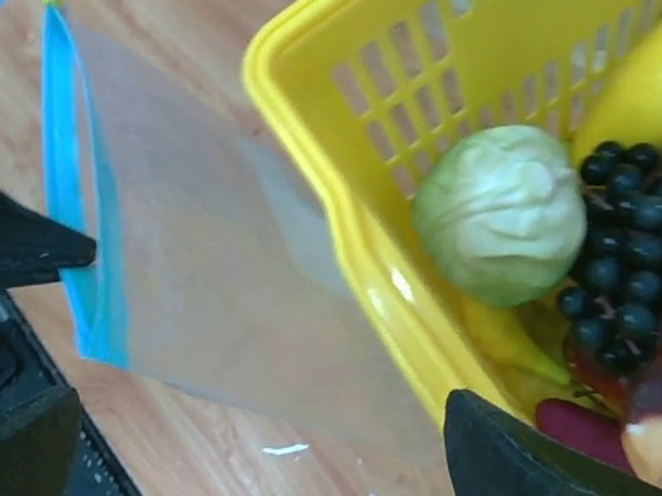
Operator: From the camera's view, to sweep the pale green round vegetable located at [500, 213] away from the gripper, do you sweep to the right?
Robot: yes
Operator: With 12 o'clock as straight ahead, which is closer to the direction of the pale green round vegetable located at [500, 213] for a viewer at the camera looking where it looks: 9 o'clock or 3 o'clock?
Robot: 3 o'clock
